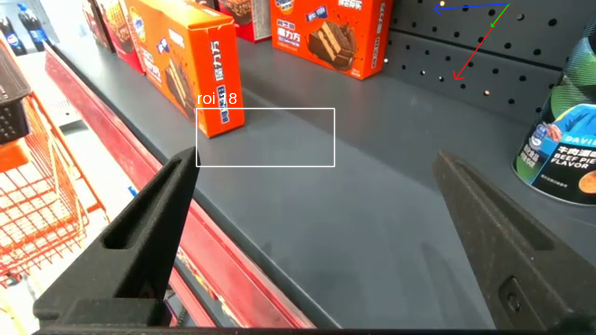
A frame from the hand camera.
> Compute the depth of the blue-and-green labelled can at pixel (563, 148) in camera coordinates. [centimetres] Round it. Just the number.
24
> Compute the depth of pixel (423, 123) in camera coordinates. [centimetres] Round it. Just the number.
34
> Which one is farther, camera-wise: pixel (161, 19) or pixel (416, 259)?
pixel (161, 19)
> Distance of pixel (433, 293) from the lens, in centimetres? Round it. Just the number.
20
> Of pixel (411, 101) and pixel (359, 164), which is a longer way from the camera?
pixel (411, 101)
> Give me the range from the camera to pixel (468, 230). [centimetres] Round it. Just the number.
10
